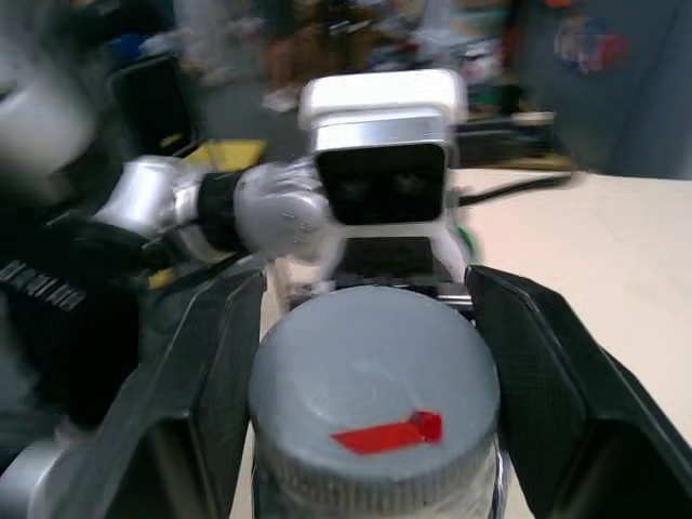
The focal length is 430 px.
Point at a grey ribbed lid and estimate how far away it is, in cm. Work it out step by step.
Location: (363, 357)
Edge pixels: (250, 401), (498, 401)
Size in pixels = 498 - 250 = 248 px
Actual size ≈ 4.5 cm
Depth = focal length · actual size / size in pixels = 430 · 4.5 / 248 = 7.8 cm
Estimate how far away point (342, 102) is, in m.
0.13
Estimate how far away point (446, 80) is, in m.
0.13
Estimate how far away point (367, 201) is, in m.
0.15
